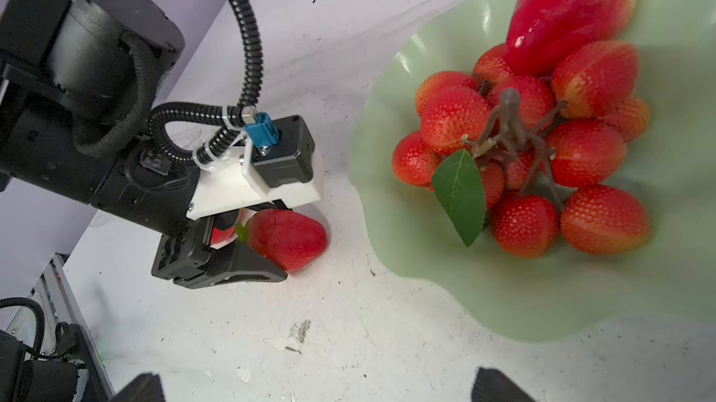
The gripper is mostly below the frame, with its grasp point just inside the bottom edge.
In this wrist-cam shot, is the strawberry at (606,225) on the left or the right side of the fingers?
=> Right
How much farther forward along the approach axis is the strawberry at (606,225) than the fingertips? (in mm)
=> About 83 mm
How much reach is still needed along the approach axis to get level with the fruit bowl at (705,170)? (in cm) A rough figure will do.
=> About 9 cm
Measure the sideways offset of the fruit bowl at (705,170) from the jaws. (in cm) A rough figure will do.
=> Right: 20 cm
